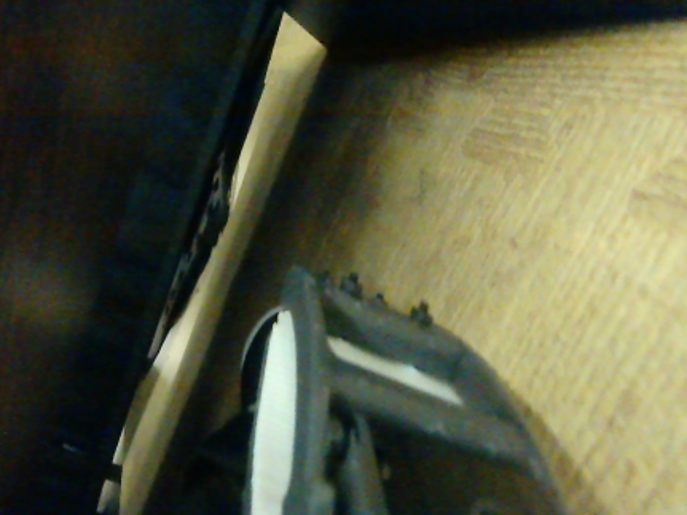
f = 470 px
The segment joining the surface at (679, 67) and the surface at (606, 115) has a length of 1.4 cm.
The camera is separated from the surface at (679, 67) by 9.6 cm.
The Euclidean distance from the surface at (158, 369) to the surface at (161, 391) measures 4.3 cm.
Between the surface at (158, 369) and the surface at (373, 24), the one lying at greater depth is the surface at (158, 369).
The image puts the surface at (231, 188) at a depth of 39.6 cm.
